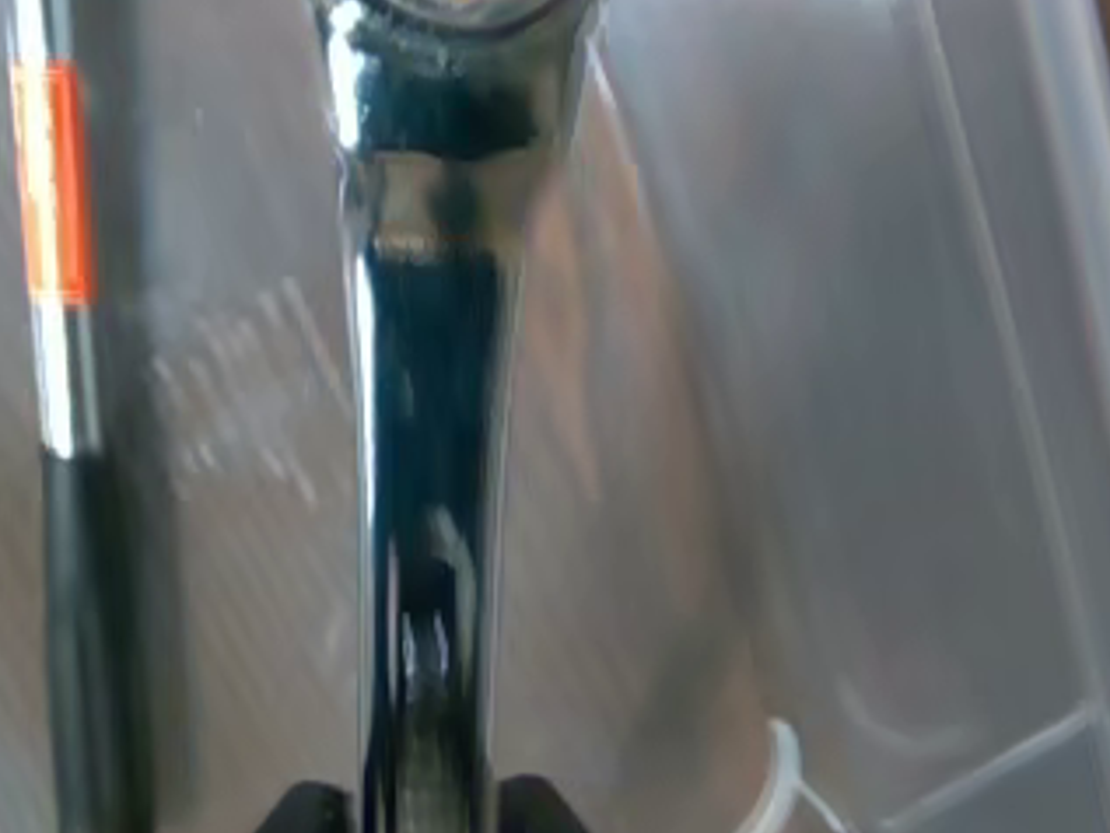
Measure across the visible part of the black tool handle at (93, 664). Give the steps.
Real size ~ 1.6 cm
Opposite edges: (45, 668), (136, 661)
Apparent size = sqrt((136 - 45)**2 + (668 - 661)**2) = 91 px
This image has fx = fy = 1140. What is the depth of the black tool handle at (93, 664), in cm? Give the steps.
Depth = focal length * real size / apparent size = 1140 * 1.6 / 91 = 20.0 cm
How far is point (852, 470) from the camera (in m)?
0.226
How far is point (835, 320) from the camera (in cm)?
21.7
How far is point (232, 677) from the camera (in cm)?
21.6
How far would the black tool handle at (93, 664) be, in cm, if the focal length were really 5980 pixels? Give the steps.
Depth = focal length * real size / apparent size = 5980 * 1.6 / 91 = 105.1 cm
